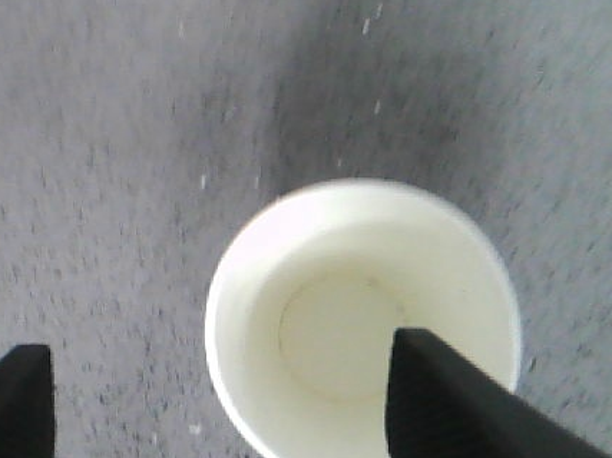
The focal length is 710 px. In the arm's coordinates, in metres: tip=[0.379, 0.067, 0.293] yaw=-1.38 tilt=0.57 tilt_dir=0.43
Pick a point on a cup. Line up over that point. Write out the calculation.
Cup: pixel (350, 262)
Where the gripper would land: (275, 352)
Offset right in the image: about 0.030 m
Offset up in the image: about 0.035 m
Image right, in the arm's axes = (cos(yaw), sin(yaw)) = (cos(-1.38), sin(-1.38)) = (0.190, -0.982)
Image up, in the arm's axes = (-sin(yaw), cos(yaw)) = (0.982, 0.190)
Move = offset right * image right + offset up * image up = 0.030 * (0.190, -0.982) + 0.035 * (0.982, 0.190) = (0.040, -0.023) m
Goal = tip + move = (0.379, 0.067) + (0.040, -0.023) = (0.419, 0.044) m
Distance to move = sqrt(0.040^2 + (-0.023)^2) = 0.046 m
Lined up before moving (within 0.02 m)? 0.046 >= 0.02, so no
